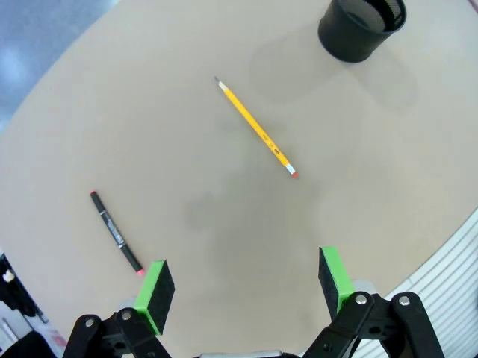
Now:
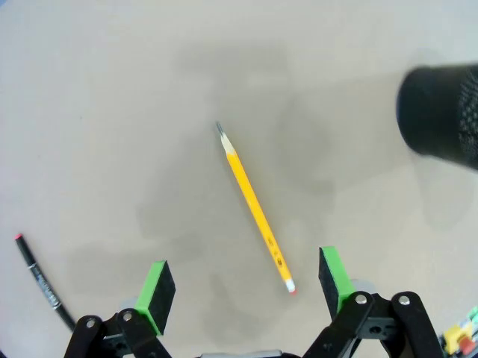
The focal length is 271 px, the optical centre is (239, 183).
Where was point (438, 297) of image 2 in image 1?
[434, 175]
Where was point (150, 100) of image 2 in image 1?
[175, 76]
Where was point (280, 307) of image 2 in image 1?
[292, 195]
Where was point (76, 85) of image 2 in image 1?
[130, 80]
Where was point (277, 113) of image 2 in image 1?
[246, 63]
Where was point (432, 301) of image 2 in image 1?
[430, 180]
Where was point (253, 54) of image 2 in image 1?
[225, 38]
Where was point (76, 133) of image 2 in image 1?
[134, 106]
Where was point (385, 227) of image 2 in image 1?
[345, 115]
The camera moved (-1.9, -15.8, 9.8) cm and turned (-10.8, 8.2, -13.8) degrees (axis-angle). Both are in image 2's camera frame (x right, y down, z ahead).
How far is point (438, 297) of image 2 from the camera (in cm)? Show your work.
Match in image 1: (434, 175)
Lens distortion: too large to triangulate
Depth ≈ 25.8 cm
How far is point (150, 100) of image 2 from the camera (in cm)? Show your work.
Match in image 1: (175, 76)
Lens distortion: too large to triangulate
Depth ≈ 18.5 cm
